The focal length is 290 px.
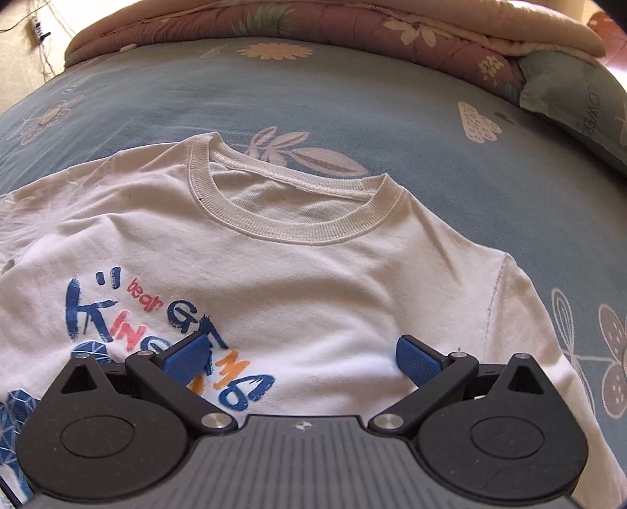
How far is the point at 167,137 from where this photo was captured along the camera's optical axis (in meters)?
0.262

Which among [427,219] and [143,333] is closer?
[143,333]

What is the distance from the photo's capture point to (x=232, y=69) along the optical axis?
1.255 ft

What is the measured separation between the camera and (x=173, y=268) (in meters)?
0.169

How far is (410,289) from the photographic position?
0.164 m

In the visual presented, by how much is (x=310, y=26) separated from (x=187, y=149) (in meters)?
0.522

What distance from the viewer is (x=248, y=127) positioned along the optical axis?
0.880 ft

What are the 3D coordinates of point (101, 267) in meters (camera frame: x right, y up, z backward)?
(-0.141, 0.000, -0.168)

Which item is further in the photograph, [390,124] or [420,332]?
[390,124]

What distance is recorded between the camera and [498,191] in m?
0.233

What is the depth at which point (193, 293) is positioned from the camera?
0.159m

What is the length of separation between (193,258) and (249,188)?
0.228 feet

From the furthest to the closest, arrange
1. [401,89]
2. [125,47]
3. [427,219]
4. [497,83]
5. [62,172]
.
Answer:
[125,47], [497,83], [401,89], [62,172], [427,219]

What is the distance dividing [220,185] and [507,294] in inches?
8.73

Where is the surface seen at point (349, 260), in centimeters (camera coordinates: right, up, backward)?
(2.7, 0.4, -17.4)

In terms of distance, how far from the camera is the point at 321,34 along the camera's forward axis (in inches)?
19.61

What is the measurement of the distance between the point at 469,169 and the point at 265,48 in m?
0.472
